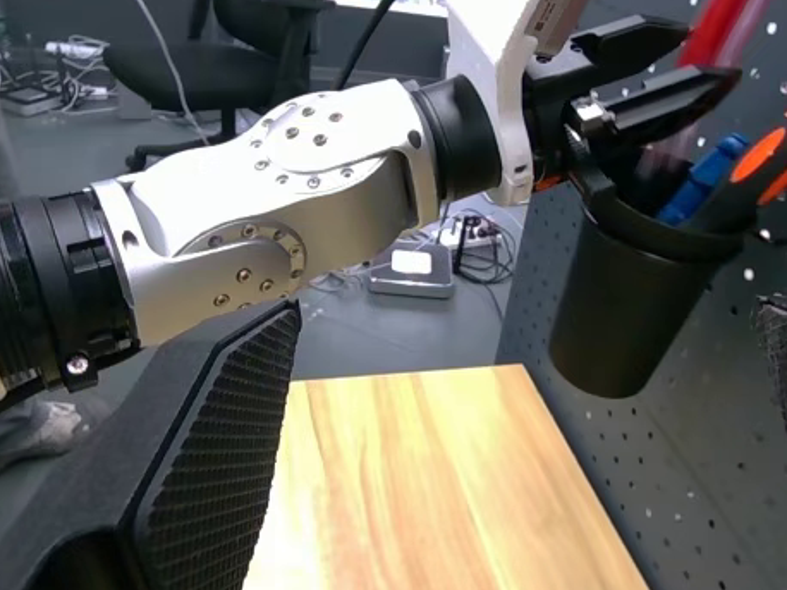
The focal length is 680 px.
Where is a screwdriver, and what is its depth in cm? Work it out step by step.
Location: (770, 165)
Endpoints: (740, 158), (778, 195)
Size in the image = sqrt((778 - 740)^2 + (195 - 158)^2) = 53 px
Real size ≈ 2.3 cm
Depth = focal length * real size / size in the image = 680 * 2.3 / 53 = 29.5 cm
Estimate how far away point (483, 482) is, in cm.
52.5
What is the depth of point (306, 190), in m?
0.224
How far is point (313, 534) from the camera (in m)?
0.462
